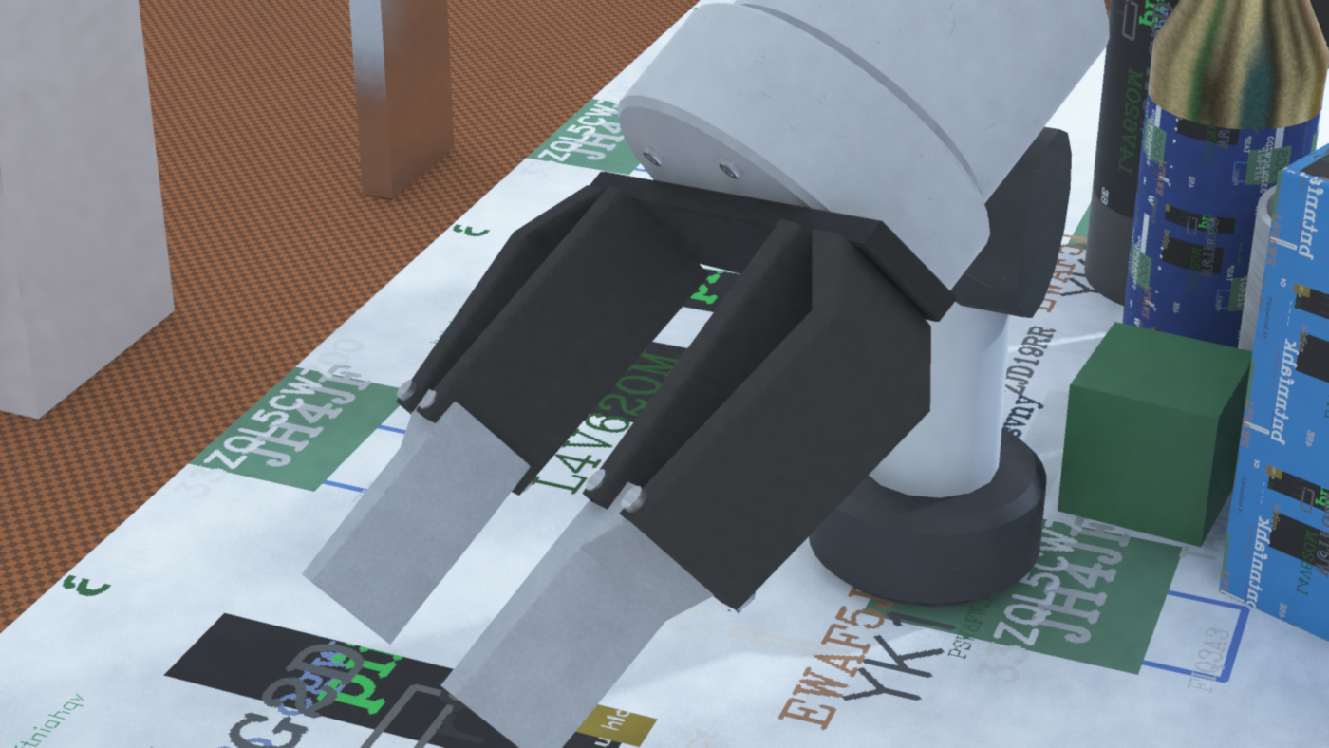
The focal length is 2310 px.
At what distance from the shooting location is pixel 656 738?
2.334 ft

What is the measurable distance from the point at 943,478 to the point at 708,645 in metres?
0.095

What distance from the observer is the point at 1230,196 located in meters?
0.850

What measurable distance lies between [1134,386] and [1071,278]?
0.637 feet

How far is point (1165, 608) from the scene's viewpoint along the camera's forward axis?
0.772 metres

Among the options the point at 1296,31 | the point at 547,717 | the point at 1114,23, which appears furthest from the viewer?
the point at 1114,23

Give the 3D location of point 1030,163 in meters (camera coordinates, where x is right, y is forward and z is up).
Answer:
(0.112, 0.707, 0.064)

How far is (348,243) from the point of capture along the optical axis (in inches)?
122.36

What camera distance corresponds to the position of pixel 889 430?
39.1 cm

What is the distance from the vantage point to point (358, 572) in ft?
1.544

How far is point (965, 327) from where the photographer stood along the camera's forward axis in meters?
0.738

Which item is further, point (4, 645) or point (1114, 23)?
point (1114, 23)

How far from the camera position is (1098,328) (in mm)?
946

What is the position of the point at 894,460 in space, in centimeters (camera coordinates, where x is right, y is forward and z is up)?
(7.6, 76.7, -2.9)

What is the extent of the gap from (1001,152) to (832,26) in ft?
0.140

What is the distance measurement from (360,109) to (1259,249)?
246.6 cm

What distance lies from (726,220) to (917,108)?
0.042 m

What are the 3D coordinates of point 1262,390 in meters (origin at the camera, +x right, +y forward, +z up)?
(0.191, 0.738, -0.005)

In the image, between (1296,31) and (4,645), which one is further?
(1296,31)

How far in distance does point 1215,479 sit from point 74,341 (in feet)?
6.978

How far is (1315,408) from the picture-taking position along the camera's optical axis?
726 millimetres

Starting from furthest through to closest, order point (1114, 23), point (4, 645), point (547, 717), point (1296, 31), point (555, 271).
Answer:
point (1114, 23)
point (1296, 31)
point (4, 645)
point (555, 271)
point (547, 717)
